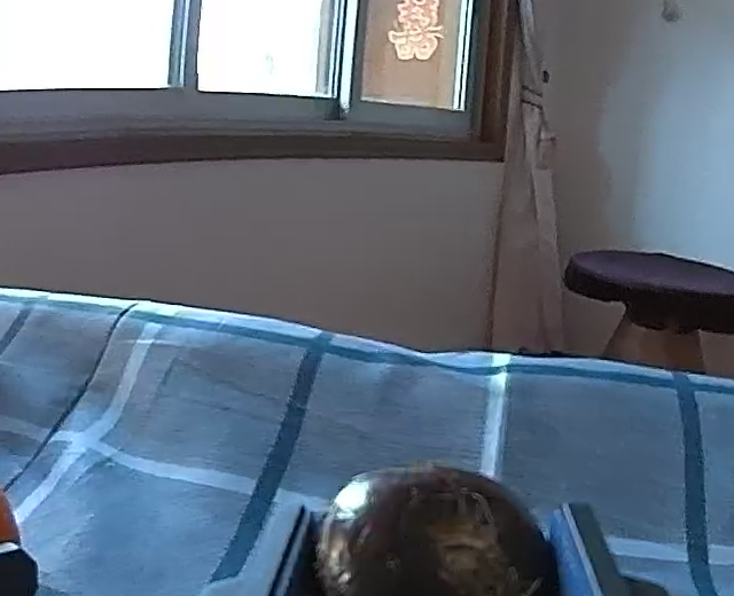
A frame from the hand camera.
Work out how far the spot at pixel (x=437, y=150) is from the camera's viewpoint. Measure in meters. Round it.
2.1 metres

How much is the distance from the spot at pixel (x=156, y=149) to the spot at pixel (x=658, y=56) (meters)? Round it.
1.8 metres

depth of the spot at pixel (x=658, y=56)
Measure in meters. Round it.
2.3 metres

How much farther off is the spot at pixel (x=156, y=149) than the spot at pixel (x=460, y=563) (meters)? Round it.
1.3 metres

